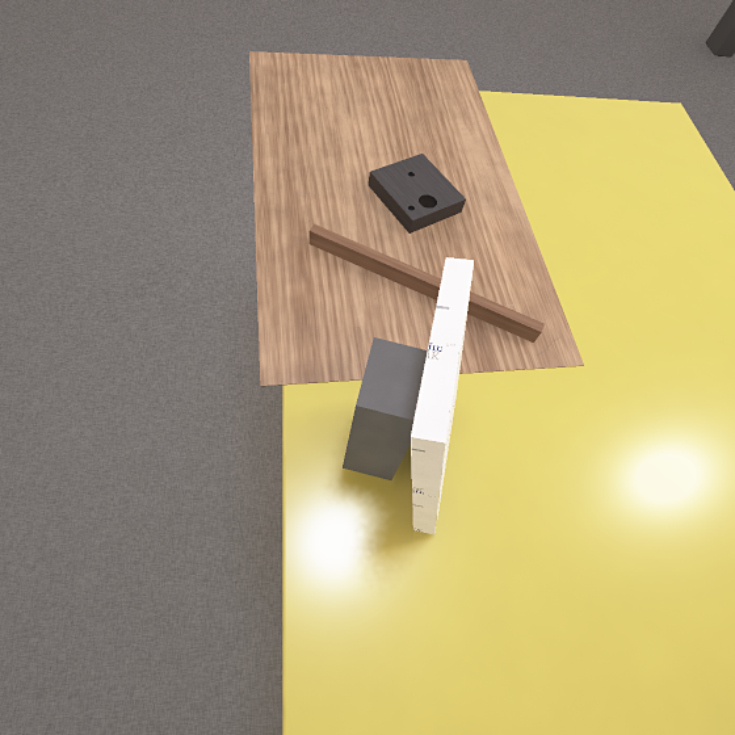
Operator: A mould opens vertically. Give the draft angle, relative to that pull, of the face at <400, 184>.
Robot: 90 degrees
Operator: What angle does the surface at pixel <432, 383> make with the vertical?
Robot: 79 degrees
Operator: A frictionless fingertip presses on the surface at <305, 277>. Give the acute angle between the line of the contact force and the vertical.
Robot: 0 degrees
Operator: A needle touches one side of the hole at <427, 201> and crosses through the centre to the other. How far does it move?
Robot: 2 centimeters
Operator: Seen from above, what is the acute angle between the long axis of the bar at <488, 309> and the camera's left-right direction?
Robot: 25 degrees
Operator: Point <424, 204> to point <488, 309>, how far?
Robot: 18 centimeters
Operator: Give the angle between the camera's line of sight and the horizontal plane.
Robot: 60 degrees
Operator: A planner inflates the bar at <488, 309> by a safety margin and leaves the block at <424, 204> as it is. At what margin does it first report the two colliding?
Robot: 7 centimeters
